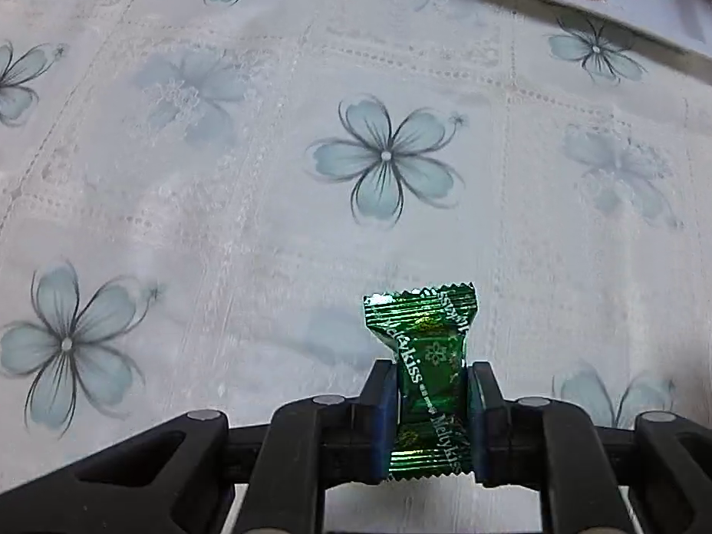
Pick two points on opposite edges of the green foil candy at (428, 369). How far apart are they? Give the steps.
Real span ≈ 5.2 cm
Opposite edges: (417, 288), (444, 474)
Span in pixels = sqrt((444 - 417)^2 + (474 - 288)^2) = 188 px
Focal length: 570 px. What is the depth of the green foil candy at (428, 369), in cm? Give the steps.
Distance = focal length * real span / span in pixels = 570 * 5.2 / 188 = 15.8 cm
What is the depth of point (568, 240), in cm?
29.3
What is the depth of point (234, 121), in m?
0.29
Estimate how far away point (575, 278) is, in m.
0.28
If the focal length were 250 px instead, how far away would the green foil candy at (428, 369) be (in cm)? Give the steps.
Distance = focal length * real span / span in pixels = 250 * 5.2 / 188 = 6.9 cm
